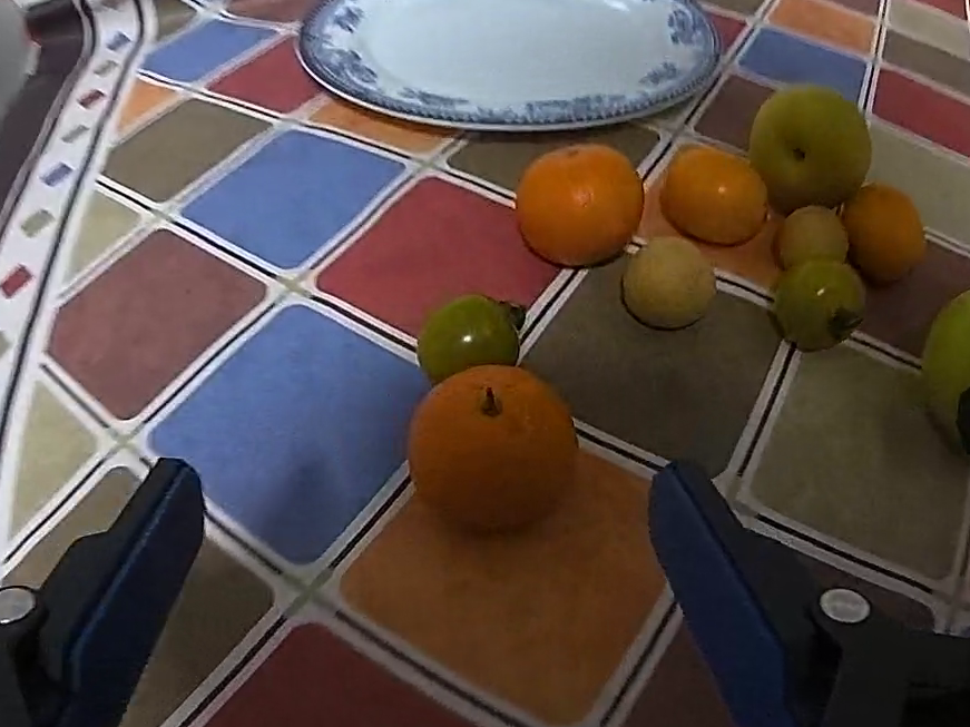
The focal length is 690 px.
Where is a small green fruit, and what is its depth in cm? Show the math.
Location: (466, 336)
Endpoints: (416, 348), (523, 321)
Span in the image = sqrt((523 - 416)**2 + (348 - 321)**2) = 110 px
True span ~ 3.0 cm
Distance = focal length * true span / span in the image = 690 * 3.0 / 110 = 18.8 cm
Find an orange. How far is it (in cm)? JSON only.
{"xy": [493, 448], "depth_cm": 14.5}
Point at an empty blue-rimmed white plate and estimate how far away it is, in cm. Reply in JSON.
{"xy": [508, 43], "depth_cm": 33.7}
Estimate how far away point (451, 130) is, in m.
0.284
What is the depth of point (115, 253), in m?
0.249
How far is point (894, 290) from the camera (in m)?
0.204
